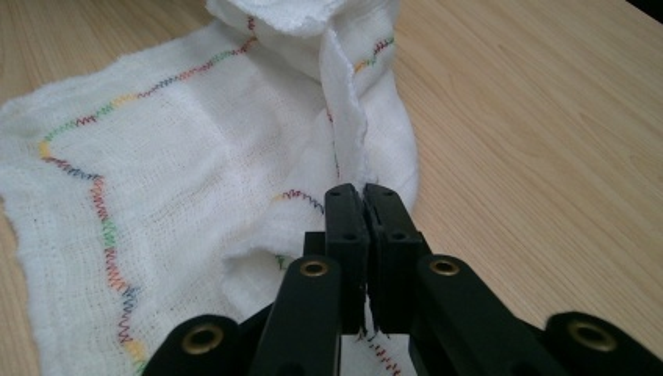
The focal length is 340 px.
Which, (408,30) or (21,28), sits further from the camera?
(408,30)

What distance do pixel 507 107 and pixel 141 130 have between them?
218 mm

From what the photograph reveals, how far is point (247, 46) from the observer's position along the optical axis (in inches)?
8.16

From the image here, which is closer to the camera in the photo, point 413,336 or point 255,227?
point 413,336

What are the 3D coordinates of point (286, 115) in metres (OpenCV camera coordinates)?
(-0.024, -0.039, 0.184)

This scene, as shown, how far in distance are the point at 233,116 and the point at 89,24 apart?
0.366 ft

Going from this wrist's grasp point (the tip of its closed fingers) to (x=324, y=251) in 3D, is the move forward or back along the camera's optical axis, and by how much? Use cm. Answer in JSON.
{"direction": "back", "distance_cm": 3.0}

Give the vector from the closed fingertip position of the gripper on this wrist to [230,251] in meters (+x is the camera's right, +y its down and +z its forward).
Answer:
(-0.047, 0.018, 0.016)

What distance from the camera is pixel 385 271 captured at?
7.5cm

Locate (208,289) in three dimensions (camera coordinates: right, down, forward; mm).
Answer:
(-47, 39, 130)

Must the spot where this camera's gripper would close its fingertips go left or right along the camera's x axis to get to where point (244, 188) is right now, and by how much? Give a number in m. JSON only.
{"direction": "left", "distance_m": 0.050}

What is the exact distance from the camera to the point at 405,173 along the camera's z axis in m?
0.171

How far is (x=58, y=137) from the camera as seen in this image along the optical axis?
161 mm

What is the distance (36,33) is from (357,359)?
0.789 ft

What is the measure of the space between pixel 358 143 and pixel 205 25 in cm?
15.4

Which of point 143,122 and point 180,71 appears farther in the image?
point 180,71

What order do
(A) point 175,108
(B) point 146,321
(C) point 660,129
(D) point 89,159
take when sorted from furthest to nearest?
(C) point 660,129 → (A) point 175,108 → (D) point 89,159 → (B) point 146,321

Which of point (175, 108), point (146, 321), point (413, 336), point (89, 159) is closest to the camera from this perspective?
point (413, 336)

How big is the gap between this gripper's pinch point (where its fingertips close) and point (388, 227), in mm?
33

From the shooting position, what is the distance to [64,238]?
138 mm

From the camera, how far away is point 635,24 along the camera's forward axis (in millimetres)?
304

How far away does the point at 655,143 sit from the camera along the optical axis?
0.741ft

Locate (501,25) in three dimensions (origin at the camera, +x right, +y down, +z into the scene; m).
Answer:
(0.136, -0.129, 0.269)

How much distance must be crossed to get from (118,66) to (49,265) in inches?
4.44

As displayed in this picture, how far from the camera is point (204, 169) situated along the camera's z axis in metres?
0.163

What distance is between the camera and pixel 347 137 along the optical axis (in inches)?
5.23

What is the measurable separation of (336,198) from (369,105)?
0.344 feet
